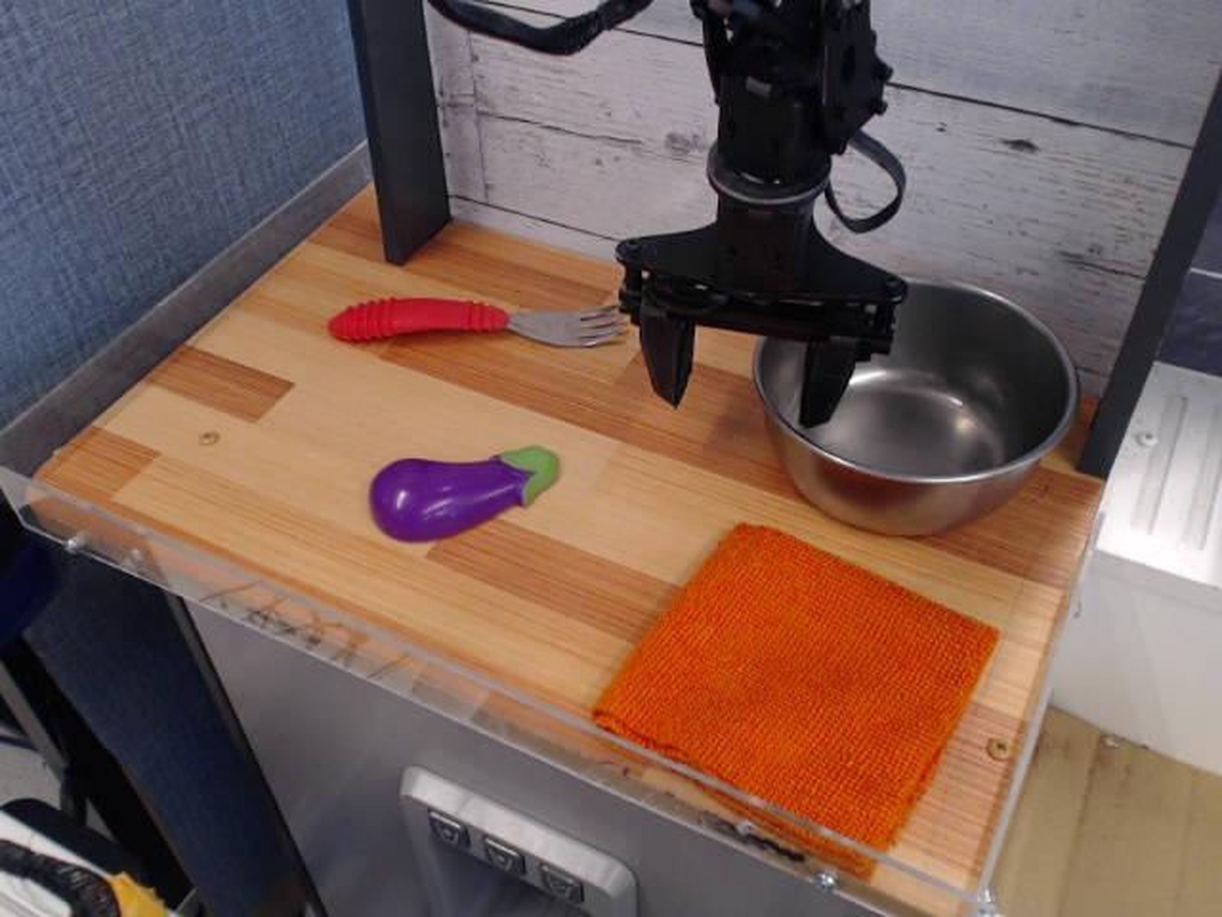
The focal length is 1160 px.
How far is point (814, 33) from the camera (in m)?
0.319
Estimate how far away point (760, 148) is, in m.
0.358
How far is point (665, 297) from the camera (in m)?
0.422
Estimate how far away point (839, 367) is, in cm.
41.7
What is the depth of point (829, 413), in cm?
43.9
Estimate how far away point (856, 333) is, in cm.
40.8
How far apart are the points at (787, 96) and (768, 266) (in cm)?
6.8
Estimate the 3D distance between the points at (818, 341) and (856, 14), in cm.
12.4
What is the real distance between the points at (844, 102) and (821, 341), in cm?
9.2
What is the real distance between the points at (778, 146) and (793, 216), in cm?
2.9
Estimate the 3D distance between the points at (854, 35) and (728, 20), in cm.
3.8
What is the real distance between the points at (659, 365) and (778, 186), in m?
0.098
